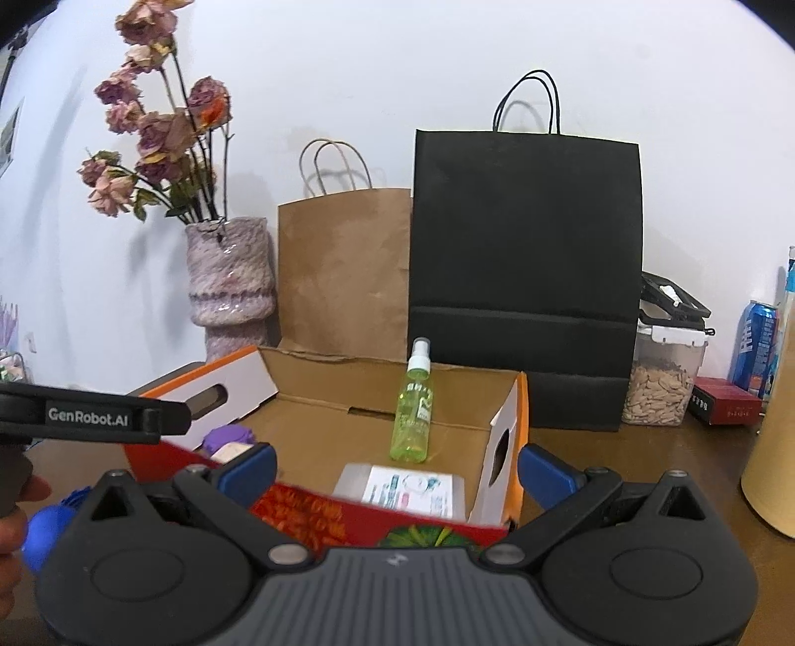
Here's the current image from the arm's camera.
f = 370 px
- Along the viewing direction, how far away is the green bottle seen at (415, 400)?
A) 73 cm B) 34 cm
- B)
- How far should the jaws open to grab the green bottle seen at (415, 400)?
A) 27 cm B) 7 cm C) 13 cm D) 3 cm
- D)
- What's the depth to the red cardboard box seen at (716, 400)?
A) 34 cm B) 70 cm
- A)
